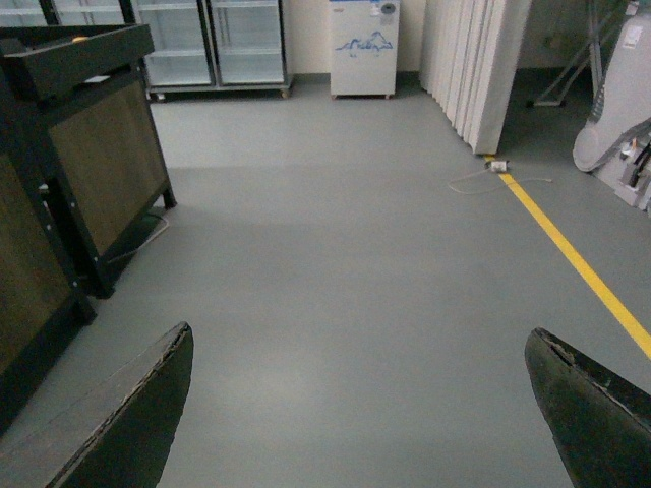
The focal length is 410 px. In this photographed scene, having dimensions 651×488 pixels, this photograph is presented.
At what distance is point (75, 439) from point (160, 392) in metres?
0.02

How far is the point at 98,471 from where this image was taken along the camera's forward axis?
0.07 metres

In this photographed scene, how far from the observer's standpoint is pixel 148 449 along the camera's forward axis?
0.259 feet

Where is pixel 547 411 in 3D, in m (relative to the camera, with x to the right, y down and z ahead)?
(0.050, 0.037, 0.090)

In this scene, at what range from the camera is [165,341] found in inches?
3.47

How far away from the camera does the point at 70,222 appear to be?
1.13 metres

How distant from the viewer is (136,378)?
3.00 inches

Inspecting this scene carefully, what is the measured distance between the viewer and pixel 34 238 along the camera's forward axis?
989 millimetres

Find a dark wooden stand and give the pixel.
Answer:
[72, 163]

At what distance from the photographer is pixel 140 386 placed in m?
0.07

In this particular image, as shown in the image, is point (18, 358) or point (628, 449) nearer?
point (628, 449)

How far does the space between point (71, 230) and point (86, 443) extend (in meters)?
1.28

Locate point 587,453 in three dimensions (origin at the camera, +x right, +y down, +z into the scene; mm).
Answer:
(52, 41, 79)

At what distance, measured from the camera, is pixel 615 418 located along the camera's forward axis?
0.07 m

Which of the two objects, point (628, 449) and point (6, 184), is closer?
point (628, 449)

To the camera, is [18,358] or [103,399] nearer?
[103,399]

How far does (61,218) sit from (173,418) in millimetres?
1250
